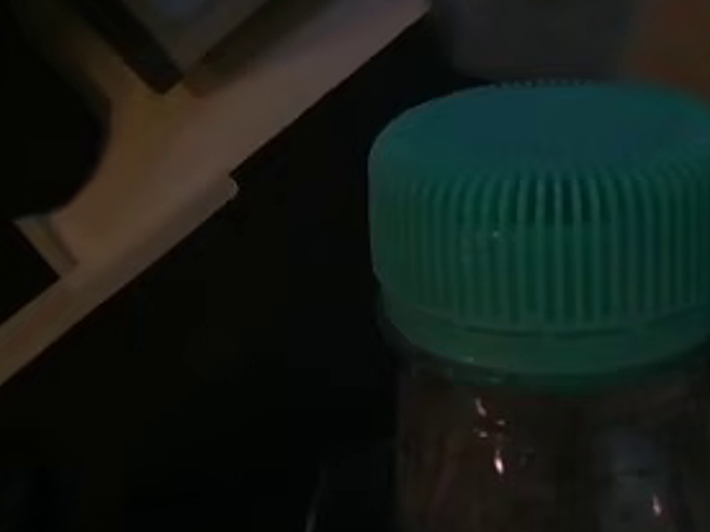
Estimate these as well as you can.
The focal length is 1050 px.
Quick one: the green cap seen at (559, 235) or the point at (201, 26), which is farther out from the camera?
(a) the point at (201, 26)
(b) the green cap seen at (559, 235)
a
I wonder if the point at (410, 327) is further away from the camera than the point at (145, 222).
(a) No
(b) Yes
a
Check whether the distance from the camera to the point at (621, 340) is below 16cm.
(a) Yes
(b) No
a
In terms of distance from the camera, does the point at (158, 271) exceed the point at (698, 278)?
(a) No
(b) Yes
b
